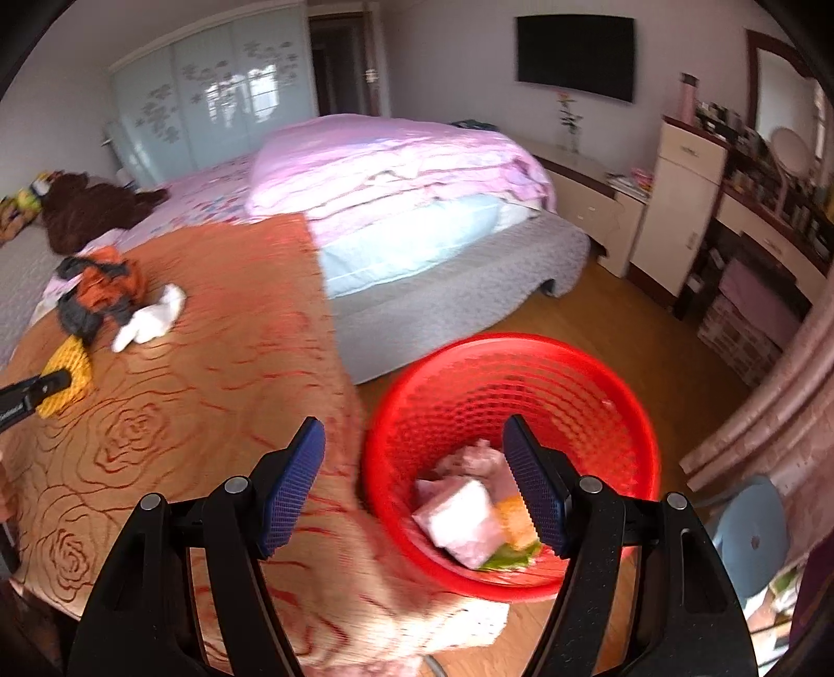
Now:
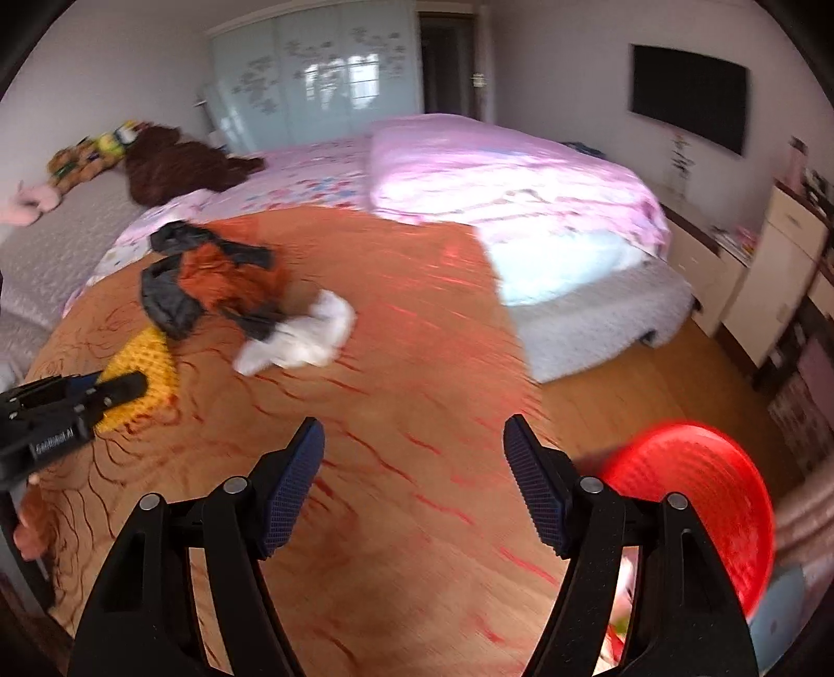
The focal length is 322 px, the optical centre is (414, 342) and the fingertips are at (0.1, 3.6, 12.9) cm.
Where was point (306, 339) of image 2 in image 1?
[151, 319]
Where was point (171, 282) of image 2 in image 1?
[75, 303]
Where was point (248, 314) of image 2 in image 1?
[113, 306]
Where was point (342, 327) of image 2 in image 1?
[176, 307]
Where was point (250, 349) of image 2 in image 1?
[120, 334]
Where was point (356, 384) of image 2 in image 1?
[183, 341]
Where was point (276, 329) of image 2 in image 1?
[133, 316]
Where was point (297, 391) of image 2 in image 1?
[150, 355]
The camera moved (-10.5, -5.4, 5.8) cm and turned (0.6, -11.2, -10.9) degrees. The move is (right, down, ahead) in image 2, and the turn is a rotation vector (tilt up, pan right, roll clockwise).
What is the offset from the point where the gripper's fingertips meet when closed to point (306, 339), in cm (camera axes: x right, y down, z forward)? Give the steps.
Same point in image 1: (151, 319)
Lens distortion: too large to triangulate
Depth by eye ≈ 18.2 cm
Right of the camera ≈ -6.3 cm
Down from the camera ≈ -0.2 cm
From the fingertips = (right, down, depth) - fingertips = (-6.3, -0.2, 18.2) - (0.1, 3.6, 12.9) = (-6.4, -3.8, 5.3) cm
Between the fingers? no
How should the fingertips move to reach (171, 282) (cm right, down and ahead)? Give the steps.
Same point in image 1: (75, 303)
Lens distortion: too large to triangulate
Depth by eye ≈ 19.1 cm
Right of the camera ≈ -18.6 cm
Down from the camera ≈ -4.6 cm
From the fingertips = (right, down, depth) - fingertips = (-18.6, -4.6, 19.1) - (0.1, 3.6, 12.9) = (-18.7, -8.2, 6.2) cm
Between the fingers? no
